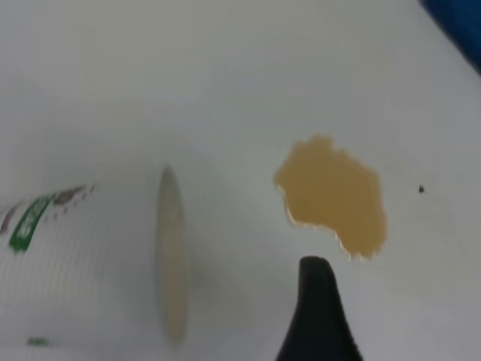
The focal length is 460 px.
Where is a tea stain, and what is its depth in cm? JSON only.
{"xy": [353, 201], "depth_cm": 31.3}
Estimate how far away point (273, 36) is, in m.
0.33
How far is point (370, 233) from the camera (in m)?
0.31
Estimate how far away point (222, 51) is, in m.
0.33
